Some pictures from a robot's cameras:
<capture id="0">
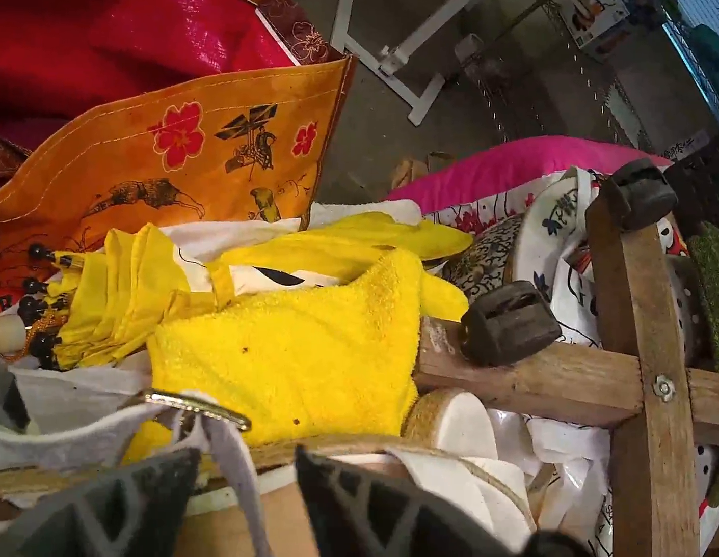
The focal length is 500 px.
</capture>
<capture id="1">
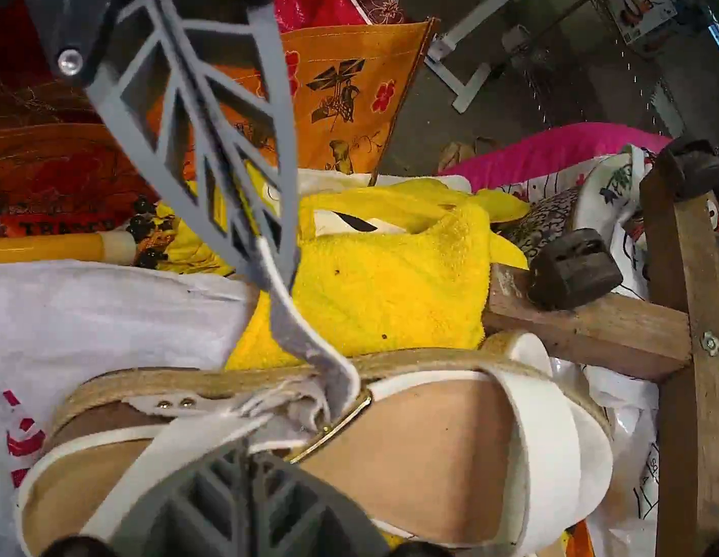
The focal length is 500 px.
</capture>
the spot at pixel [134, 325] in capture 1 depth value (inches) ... 7.6
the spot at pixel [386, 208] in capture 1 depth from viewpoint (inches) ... 15.6
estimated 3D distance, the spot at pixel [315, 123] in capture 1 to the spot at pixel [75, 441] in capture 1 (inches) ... 11.1
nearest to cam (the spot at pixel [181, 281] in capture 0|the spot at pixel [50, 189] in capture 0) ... spot at pixel [50, 189] in capture 0
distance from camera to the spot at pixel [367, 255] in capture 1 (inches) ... 11.2
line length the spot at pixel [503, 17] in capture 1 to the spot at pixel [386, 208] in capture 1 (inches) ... 105.4
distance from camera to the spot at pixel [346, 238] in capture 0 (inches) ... 16.0
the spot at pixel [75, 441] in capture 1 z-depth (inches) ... 5.1
